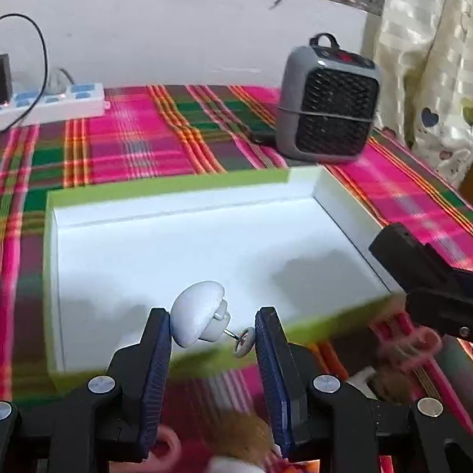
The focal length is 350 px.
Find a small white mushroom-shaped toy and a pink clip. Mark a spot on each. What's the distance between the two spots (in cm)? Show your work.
Small white mushroom-shaped toy: at (198, 312), depth ~ 11.2 cm
Pink clip: at (404, 346), depth ~ 19.1 cm
Offset across the image ~ 13.7 cm
Depth offset = 19.1 - 11.2 = 7.9 cm
Straight-line distance = sqrt(offset across the image**2 + depth offset**2) = sqrt(13.7**2 + 7.9**2) = 15.8 cm
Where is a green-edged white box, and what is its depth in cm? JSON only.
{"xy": [156, 253], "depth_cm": 24.8}
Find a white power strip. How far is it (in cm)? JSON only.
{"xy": [71, 106], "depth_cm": 39.9}
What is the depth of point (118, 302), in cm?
21.1
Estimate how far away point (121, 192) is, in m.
0.252
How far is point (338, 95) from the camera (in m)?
0.327
